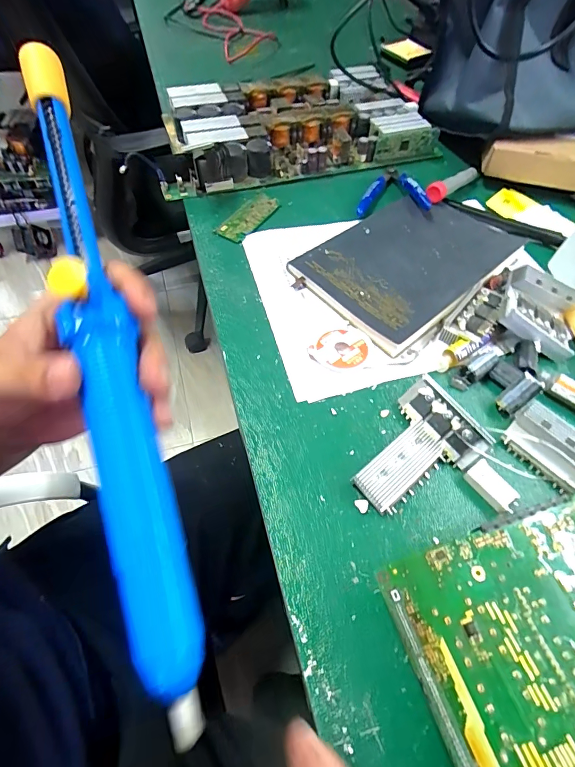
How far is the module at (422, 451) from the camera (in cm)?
28.8
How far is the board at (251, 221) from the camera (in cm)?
43.6
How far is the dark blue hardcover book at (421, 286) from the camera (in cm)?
39.4
